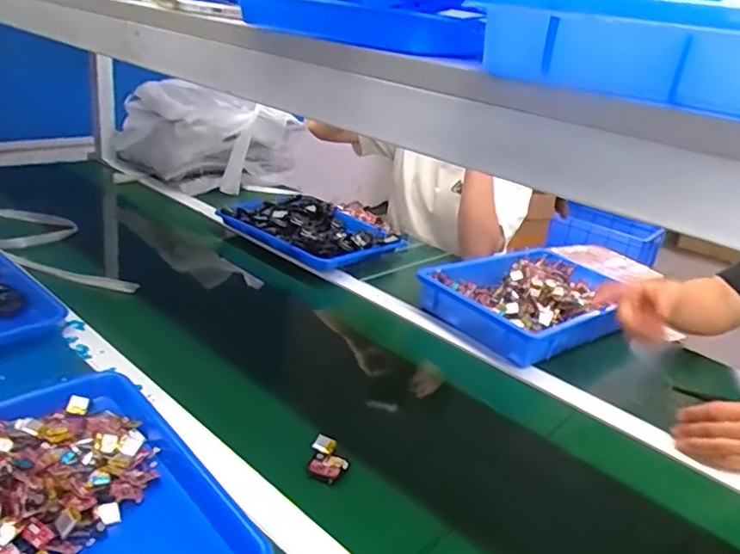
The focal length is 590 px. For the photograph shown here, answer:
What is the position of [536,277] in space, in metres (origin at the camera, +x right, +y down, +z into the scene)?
(0.278, 0.001, 0.982)

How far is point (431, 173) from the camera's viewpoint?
4.186 feet

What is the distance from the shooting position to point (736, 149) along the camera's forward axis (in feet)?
0.944

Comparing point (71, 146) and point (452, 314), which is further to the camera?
point (71, 146)

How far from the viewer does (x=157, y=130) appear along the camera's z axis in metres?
1.382

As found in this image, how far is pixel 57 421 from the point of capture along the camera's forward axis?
59.5 centimetres

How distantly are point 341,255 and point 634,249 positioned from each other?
202.4 cm

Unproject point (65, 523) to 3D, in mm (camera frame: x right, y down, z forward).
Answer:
(-250, 203, 483)

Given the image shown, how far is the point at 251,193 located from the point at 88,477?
97.2 centimetres

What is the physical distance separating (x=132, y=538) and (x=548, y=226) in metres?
2.382

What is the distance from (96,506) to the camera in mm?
500

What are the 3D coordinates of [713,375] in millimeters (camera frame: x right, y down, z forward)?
(541, 155, 924)

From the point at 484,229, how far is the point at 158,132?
0.809 meters

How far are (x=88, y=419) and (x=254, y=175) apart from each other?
846mm

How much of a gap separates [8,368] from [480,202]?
795mm

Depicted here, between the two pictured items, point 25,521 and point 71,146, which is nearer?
point 25,521

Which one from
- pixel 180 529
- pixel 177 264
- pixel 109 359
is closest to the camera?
pixel 180 529

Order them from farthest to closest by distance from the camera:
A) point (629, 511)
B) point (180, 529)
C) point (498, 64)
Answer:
point (629, 511) → point (180, 529) → point (498, 64)

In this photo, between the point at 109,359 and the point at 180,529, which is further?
the point at 109,359

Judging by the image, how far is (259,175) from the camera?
137.7 cm

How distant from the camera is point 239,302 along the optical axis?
1618 millimetres

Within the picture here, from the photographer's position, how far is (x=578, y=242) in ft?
8.974

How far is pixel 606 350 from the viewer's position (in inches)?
39.72
